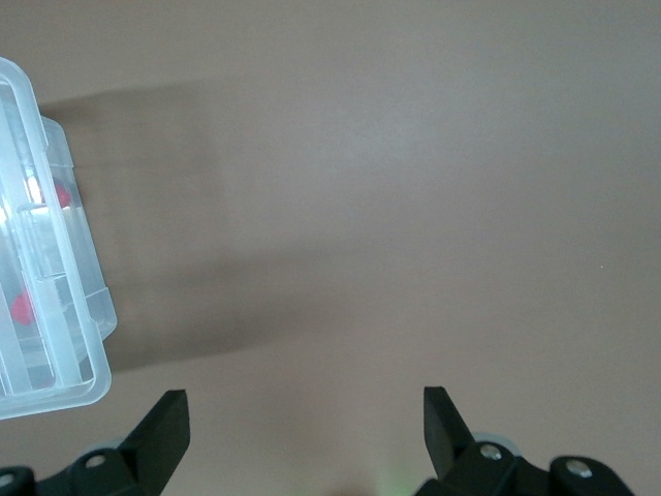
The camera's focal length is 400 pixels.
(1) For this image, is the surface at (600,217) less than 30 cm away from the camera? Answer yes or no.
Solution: no
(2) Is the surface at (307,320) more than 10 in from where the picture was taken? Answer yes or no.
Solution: yes
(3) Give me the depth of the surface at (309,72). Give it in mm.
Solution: Somewhere near 584 mm.
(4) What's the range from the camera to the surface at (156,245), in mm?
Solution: Looks like 623 mm.
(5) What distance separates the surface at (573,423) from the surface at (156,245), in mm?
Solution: I get 750 mm.
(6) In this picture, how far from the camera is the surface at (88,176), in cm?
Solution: I'd estimate 60.3 cm.
